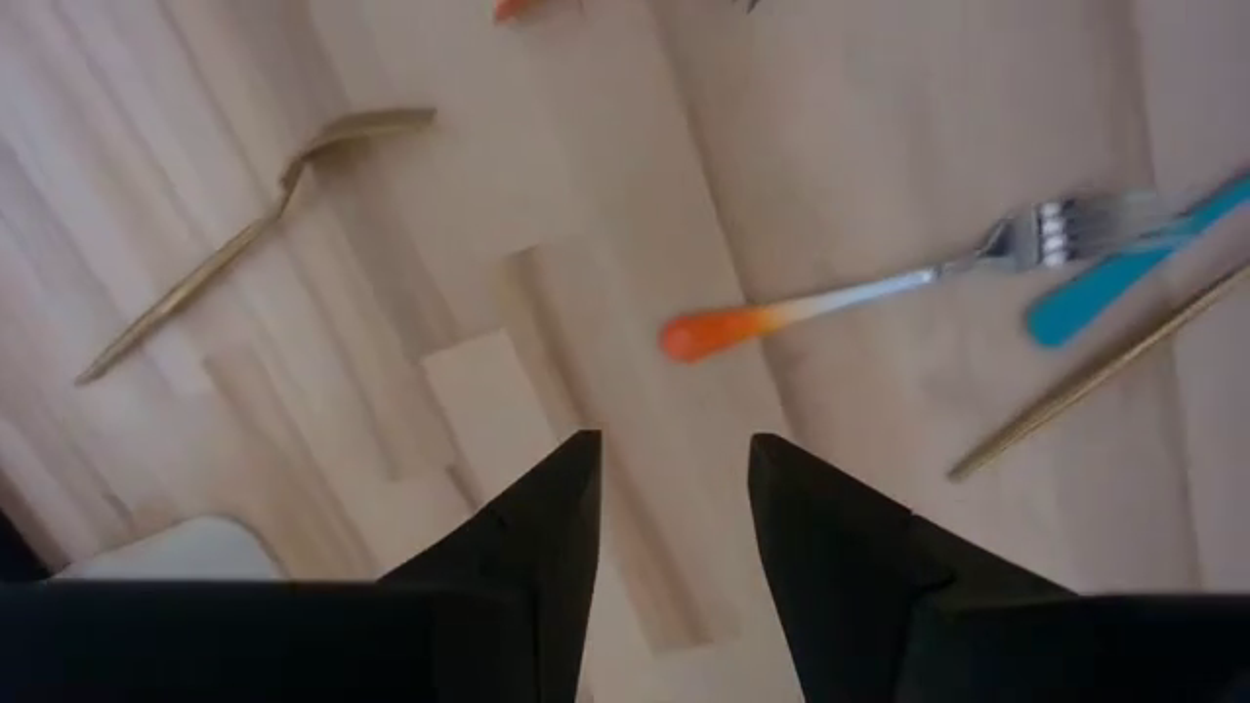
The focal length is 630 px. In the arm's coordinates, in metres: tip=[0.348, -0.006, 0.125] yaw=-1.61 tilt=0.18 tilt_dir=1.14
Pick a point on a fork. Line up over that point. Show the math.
Fork: at (1065, 231)
Spot straight below the gripper: (716, 308)
Gap right in the picture ≈ 0.118 m
Gap up in the picture ≈ 0.030 m
Picture right, in the arm's axes = (cos(yaw), sin(yaw)) = (cos(-1.61), sin(-1.61)) = (-0.039, -0.999)
Picture up, in the arm's axes = (-sin(yaw), cos(yaw)) = (0.999, -0.039)
Move = gap right × picture right + gap up × picture up = 0.118 × (-0.039, -0.999) + 0.030 × (0.999, -0.039) = (0.025, -0.119) m
Target = tip + move = (0.348, -0.006) + (0.025, -0.119) = (0.373, -0.125) m
Distance to move = √(0.025² + (-0.119)²) = 0.122 m
Lined up already (within 0.02 m)? 0.122 ≥ 0.02, so no
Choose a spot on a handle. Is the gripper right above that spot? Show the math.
Handle: at (700, 332)
Spot straight below the gripper: (716, 308)
Gap right in the picture ≈ -0.006 m
Gap up in the picture ≈ -0.009 m
Picture right, in the arm's axes = (cos(yaw), sin(yaw)) = (cos(-1.61), sin(-1.61)) = (-0.039, -0.999)
Picture up, in the arm's axes = (-sin(yaw), cos(yaw)) = (0.999, -0.039)
Move = gap right × picture right + gap up × picture up = -0.006 × (-0.039, -0.999) + (-0.009) × (0.999, -0.039) = (-0.009, 0.006) m
Target = tip + move = (0.348, -0.006) + (-0.009, 0.006) = (0.339, 0.000) m
Distance to move = √((-0.009)² + 0.006²) = 0.011 m
Lined up (within 0.02 m)? 0.011 < 0.02, so yes
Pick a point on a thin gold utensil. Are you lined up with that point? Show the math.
Thin gold utensil: at (379, 124)
Spot straight below the gripper: (716, 308)
Gap right in the picture ≈ -0.123 m
Gap up in the picture ≈ 0.067 m
Picture right, in the arm's axes = (cos(yaw), sin(yaw)) = (cos(-1.61), sin(-1.61)) = (-0.039, -0.999)
Picture up, in the arm's axes = (-sin(yaw), cos(yaw)) = (0.999, -0.039)
Move = gap right × picture right + gap up × picture up = -0.123 × (-0.039, -0.999) + 0.067 × (0.999, -0.039) = (0.072, 0.120) m
Target = tip + move = (0.348, -0.006) + (0.072, 0.120) = (0.420, 0.114) m
Distance to move = √(0.072² + 0.120²) = 0.140 m
Lined up (within 0.02 m)? 0.140 ≥ 0.02, so no
